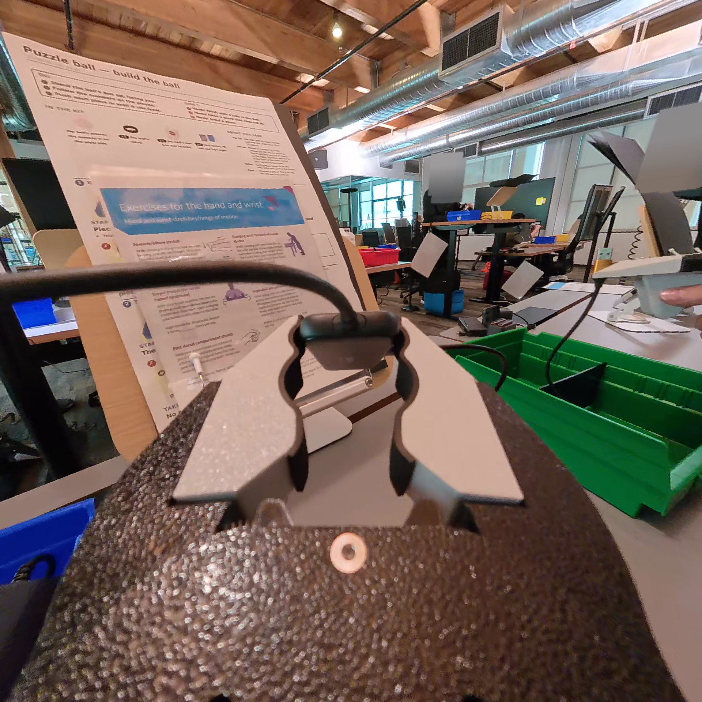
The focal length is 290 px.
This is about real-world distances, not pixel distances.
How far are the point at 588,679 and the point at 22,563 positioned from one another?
34.3 centimetres

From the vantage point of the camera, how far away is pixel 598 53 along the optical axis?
4239 millimetres

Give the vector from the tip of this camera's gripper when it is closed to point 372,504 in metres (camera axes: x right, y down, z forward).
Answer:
(0.024, 0.190, 0.184)

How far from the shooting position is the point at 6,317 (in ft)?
1.564

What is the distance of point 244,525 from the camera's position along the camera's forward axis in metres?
0.065

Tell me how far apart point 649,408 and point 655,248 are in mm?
580

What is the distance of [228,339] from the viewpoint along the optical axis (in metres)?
0.322

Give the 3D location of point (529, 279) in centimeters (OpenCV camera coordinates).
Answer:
(234.2, -93.0, 385.3)

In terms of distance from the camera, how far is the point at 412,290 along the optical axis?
4.296 m

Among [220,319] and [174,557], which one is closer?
[174,557]

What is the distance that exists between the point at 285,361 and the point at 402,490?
55mm

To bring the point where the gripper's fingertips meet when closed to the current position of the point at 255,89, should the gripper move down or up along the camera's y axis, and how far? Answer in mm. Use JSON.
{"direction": "up", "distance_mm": 4161}

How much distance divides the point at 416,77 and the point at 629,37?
3079 mm

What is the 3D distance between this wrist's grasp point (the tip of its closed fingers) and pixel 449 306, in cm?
355.7

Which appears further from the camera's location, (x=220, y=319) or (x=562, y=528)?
(x=220, y=319)

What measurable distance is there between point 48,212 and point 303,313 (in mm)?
1307

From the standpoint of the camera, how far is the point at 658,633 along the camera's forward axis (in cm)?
21.9

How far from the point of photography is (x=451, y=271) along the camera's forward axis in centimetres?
337.0

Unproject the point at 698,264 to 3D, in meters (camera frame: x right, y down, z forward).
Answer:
(0.310, -0.078, 0.263)

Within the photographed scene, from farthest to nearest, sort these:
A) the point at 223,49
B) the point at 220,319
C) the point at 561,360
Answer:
the point at 223,49, the point at 561,360, the point at 220,319

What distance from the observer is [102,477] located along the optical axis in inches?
15.47

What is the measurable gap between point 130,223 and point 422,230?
3.731 m

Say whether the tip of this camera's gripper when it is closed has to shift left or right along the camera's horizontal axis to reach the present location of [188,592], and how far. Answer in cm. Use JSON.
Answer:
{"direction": "left", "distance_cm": 2.5}

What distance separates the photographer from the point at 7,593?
173 millimetres

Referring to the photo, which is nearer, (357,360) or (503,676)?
(503,676)

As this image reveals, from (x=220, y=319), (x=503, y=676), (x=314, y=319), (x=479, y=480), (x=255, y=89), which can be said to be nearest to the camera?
(x=503, y=676)

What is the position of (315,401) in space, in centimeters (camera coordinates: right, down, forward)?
(-4.2, 5.9, 34.4)
